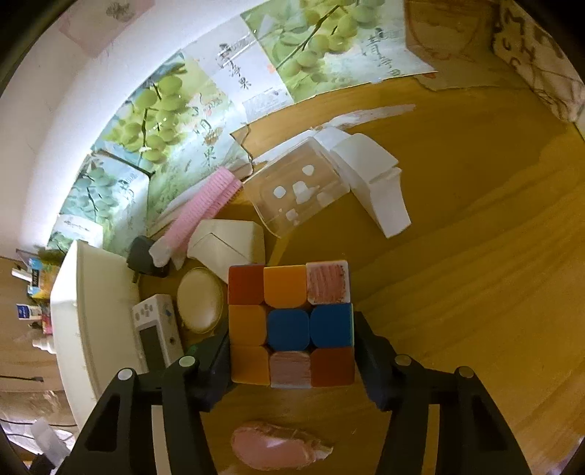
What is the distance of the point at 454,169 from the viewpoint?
0.13m

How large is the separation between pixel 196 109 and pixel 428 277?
0.873ft

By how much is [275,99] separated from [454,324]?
9.99 inches

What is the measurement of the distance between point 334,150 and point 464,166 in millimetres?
109

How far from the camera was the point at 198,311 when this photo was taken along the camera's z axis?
0.529ft

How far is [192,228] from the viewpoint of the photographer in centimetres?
17.2

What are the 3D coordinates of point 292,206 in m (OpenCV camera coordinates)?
(-0.003, -0.039, 0.166)

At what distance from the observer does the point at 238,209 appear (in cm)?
18.3

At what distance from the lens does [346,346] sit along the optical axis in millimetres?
85

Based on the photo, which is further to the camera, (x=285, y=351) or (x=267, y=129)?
(x=267, y=129)

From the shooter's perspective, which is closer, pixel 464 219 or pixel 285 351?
pixel 285 351

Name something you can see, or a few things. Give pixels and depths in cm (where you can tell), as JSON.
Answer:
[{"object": "pink tube", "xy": [205, 208], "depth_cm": 17.0}, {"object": "clear box", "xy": [296, 190]}, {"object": "round cream tin", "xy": [200, 305], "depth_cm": 16.1}, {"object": "colourful puzzle cube", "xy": [291, 323], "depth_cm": 8.9}]

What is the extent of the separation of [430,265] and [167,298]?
0.22m

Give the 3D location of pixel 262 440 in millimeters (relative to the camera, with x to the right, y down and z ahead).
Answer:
(-25, 137, 127)

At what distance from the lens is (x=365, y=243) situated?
0.14m

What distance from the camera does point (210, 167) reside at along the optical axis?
20.4cm

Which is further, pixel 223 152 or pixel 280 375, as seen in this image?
pixel 223 152

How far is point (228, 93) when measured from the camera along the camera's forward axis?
18.3 cm
